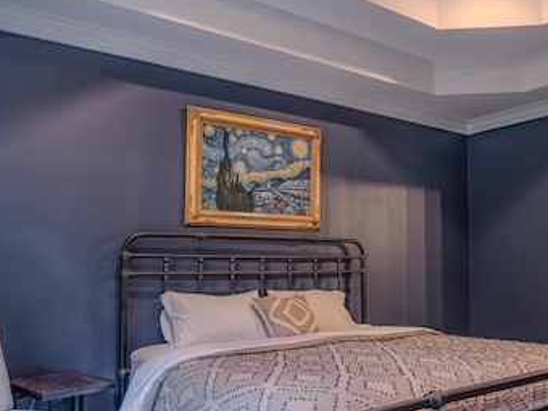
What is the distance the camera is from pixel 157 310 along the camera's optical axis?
138 inches

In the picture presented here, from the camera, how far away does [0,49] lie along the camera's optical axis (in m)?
3.23

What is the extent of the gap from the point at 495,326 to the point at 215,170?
2922 mm

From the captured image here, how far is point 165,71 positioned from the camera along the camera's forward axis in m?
3.72

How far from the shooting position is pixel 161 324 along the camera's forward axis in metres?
3.40

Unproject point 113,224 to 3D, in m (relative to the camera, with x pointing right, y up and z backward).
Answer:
(-0.95, -0.12, -3.45)

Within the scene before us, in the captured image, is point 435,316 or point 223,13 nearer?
point 223,13

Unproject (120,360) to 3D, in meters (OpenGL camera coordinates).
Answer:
(-0.89, -0.92, -3.32)

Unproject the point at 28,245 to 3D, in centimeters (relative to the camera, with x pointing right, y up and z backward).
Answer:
(-133, -23, -319)

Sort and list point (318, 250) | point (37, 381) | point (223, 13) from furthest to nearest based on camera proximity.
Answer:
point (318, 250)
point (223, 13)
point (37, 381)

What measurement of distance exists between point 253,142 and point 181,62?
2.33 feet

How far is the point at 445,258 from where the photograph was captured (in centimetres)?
490

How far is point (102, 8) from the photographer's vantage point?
319 cm

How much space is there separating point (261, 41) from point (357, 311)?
219 centimetres

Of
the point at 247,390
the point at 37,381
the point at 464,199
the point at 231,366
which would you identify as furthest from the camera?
the point at 464,199

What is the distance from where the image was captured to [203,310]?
3302mm

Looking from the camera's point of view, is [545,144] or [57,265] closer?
[57,265]

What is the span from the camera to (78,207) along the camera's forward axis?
3.35m

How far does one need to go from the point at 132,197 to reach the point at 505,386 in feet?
8.15

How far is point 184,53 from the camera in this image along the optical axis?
3.71m

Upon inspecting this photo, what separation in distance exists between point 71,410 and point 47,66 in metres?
1.90

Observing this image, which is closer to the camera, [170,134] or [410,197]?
[170,134]

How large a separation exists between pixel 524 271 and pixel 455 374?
2.87 meters
